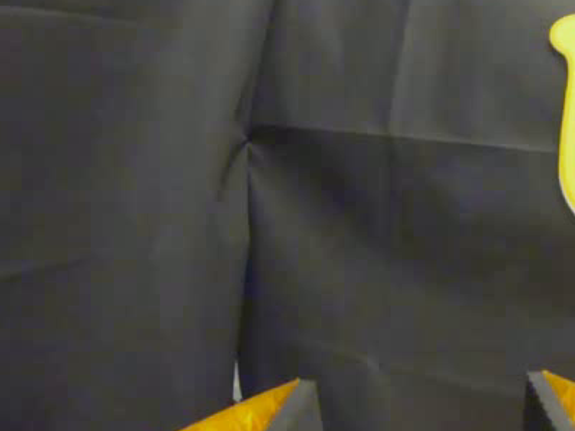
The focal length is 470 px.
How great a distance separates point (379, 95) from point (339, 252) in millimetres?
277

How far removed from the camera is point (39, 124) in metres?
0.566

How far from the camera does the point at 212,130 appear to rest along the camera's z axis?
74.6 centimetres

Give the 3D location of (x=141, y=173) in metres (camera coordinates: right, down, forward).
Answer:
(-0.225, -0.067, 0.680)

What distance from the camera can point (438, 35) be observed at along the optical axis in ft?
1.963

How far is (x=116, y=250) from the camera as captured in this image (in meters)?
0.670

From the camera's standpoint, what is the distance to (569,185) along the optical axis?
47.6 centimetres

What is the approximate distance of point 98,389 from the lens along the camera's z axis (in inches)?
26.42

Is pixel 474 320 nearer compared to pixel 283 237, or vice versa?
pixel 474 320

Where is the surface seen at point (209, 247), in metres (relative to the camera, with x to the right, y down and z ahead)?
(-0.134, 0.061, 0.774)

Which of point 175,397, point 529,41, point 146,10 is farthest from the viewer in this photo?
point 175,397

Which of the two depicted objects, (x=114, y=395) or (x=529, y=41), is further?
(x=114, y=395)

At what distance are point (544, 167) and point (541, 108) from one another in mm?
89

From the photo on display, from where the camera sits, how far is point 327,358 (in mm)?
746

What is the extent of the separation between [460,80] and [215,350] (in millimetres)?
661

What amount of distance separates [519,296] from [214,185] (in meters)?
0.512

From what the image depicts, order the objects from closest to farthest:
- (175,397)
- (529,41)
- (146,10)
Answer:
(529,41)
(146,10)
(175,397)

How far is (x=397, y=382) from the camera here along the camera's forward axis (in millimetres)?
665

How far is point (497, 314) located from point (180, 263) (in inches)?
19.38

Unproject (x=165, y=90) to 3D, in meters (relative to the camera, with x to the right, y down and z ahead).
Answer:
(-0.199, -0.213, 0.679)

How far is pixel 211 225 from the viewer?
769 mm

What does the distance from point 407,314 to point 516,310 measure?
0.534 ft
